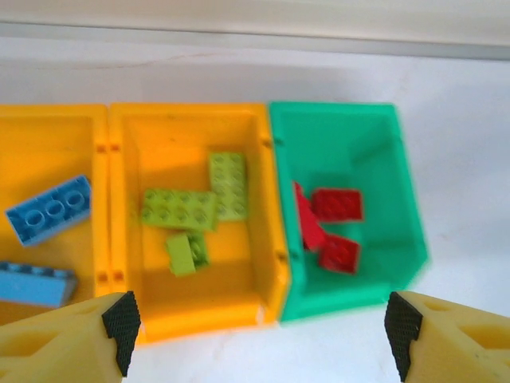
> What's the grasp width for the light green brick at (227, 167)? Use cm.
It measures about 3.2 centimeters.
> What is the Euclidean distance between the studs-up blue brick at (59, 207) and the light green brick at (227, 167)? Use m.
Looks like 0.145 meters.
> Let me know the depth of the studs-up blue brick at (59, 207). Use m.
That's 0.256 meters.
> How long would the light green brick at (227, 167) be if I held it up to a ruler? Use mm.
close to 63 millimeters
